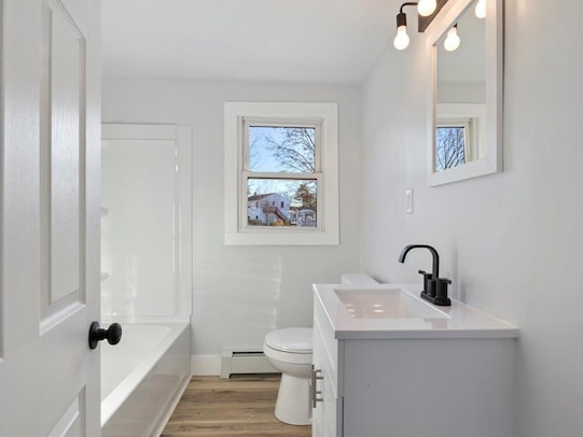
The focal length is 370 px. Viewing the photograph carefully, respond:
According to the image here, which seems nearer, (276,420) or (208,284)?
(276,420)

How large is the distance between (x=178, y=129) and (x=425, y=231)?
1.98m

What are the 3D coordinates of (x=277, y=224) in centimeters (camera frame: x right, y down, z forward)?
(-11, 5, 288)

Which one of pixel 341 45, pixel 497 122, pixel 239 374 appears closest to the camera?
pixel 497 122

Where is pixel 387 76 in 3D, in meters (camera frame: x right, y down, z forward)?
(0.57, -0.84, 2.18)

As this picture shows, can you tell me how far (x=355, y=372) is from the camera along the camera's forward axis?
0.94 meters

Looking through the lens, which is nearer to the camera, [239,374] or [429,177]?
[429,177]

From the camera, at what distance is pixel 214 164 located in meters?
2.78

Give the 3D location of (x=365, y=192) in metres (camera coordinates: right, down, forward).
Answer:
(0.55, -0.19, 2.71)

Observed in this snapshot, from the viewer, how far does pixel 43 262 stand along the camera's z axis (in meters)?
0.61

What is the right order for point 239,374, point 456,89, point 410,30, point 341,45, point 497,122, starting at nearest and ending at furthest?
point 497,122 < point 456,89 < point 410,30 < point 341,45 < point 239,374

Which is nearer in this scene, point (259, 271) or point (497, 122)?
point (497, 122)

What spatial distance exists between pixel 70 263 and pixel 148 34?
1.87 meters

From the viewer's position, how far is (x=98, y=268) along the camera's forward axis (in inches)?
34.3

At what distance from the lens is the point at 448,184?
4.54ft

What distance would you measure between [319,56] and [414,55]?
791mm

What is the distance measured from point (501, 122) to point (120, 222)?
99.7 inches

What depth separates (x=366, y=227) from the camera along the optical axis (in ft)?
8.76

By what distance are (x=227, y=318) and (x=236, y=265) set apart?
0.41m

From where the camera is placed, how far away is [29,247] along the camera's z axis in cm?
55

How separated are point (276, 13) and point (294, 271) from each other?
174cm

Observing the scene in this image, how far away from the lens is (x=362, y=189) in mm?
2804

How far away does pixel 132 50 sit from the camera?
90.9 inches
